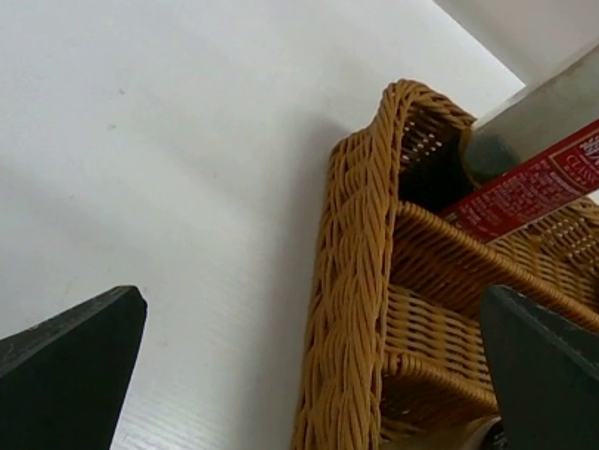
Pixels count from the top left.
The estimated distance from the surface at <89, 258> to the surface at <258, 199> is 10.1 cm.
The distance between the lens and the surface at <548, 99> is 26.8 cm.
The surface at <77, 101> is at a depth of 28.9 cm.
